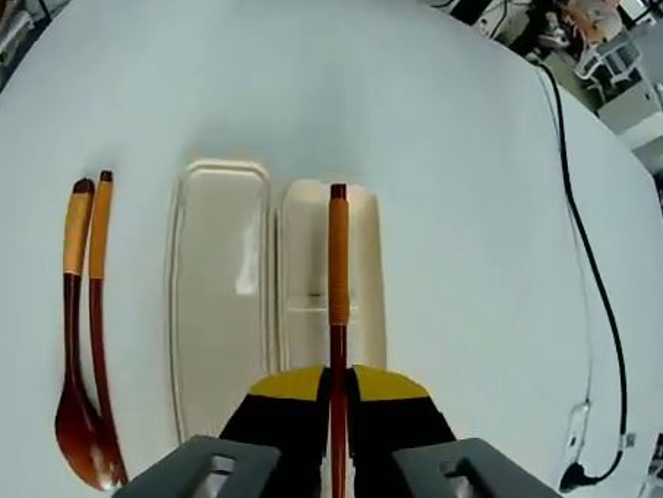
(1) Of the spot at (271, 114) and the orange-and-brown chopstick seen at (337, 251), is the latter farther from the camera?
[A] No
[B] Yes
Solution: [A] No
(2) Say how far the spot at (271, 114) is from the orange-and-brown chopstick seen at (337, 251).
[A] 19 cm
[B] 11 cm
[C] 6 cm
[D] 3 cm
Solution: [B] 11 cm
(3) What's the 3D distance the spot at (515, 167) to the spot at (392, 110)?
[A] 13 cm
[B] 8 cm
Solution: [A] 13 cm
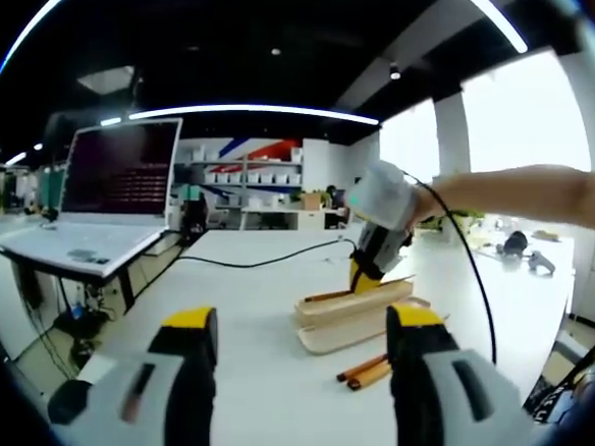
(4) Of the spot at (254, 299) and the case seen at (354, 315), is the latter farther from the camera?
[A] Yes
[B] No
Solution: [B] No
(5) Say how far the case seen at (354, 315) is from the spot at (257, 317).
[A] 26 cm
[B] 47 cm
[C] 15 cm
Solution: [C] 15 cm
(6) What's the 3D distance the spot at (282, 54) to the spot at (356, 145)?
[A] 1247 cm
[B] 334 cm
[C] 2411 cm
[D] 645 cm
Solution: [B] 334 cm
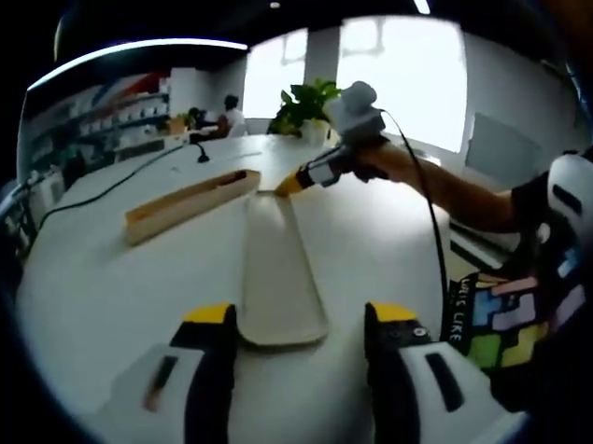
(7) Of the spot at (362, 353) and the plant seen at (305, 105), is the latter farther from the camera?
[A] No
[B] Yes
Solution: [B] Yes
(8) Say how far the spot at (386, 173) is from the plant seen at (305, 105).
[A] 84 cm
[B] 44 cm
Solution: [A] 84 cm
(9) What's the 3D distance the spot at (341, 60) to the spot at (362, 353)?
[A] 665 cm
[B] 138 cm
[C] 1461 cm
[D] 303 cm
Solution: [D] 303 cm
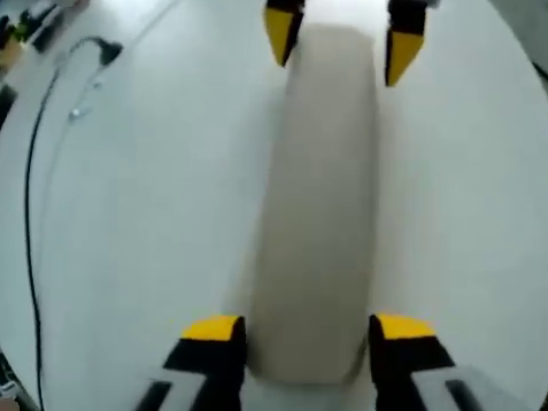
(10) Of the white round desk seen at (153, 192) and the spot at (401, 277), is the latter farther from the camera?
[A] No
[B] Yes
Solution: [A] No
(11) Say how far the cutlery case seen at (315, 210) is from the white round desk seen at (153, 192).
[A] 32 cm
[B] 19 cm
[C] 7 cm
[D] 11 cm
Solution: [D] 11 cm
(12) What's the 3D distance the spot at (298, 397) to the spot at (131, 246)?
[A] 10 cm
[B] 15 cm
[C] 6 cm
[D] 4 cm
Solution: [B] 15 cm
